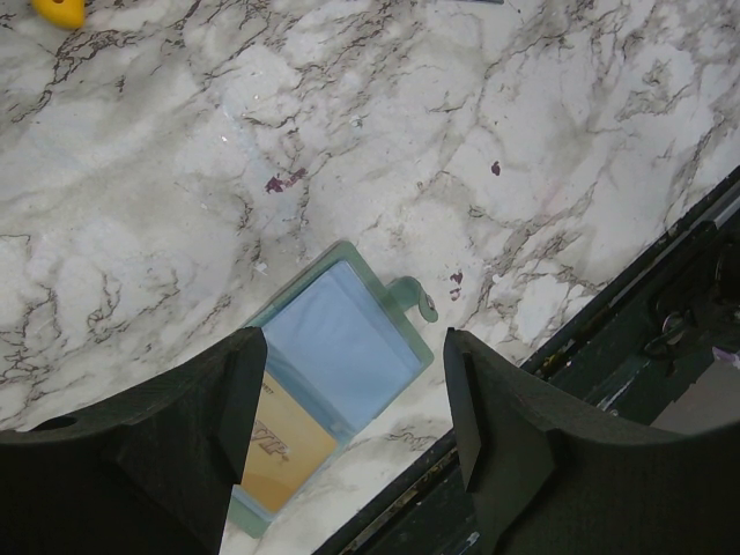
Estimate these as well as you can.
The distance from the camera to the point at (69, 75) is 0.207 m.
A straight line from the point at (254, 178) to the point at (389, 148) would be 0.084 m long.
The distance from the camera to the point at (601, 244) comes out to 0.364 m.
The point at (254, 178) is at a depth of 0.247 m.
